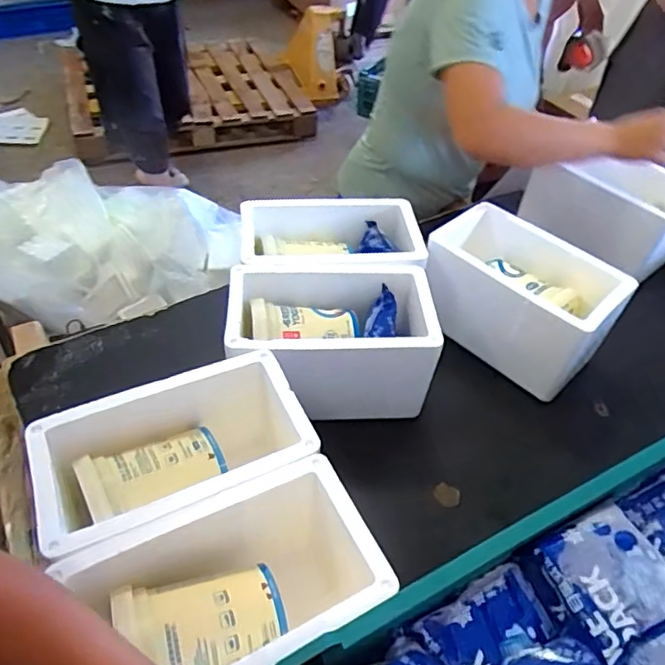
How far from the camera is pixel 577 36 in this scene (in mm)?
1668

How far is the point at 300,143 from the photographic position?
269.8 cm

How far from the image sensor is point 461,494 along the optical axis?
68.3 cm

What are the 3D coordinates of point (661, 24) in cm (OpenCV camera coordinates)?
(82.0, -76.8, 136.9)

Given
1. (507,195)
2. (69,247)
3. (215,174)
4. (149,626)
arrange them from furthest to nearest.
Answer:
(215,174)
(69,247)
(507,195)
(149,626)

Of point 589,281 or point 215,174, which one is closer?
point 589,281

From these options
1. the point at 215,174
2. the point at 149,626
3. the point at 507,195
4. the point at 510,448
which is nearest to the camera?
the point at 149,626

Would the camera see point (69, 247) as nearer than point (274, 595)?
No

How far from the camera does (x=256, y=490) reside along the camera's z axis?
1.657ft

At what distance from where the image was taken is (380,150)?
3.548 feet

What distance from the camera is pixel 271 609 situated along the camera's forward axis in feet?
1.59

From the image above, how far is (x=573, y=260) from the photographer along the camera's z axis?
2.518 feet

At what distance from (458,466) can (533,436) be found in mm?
122

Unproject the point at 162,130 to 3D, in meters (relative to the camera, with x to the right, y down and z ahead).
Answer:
(-0.655, -0.779, 2.113)

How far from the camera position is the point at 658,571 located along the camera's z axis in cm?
46.6

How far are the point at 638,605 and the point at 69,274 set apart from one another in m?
1.74

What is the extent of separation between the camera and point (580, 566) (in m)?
0.46

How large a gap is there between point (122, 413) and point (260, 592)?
0.731ft

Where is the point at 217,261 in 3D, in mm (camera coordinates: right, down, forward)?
(-365, -225, 1750)

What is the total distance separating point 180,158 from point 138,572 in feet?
7.76

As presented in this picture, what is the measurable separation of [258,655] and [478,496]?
0.36 m

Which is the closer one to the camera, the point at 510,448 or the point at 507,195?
the point at 510,448

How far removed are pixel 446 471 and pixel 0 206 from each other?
1761 mm
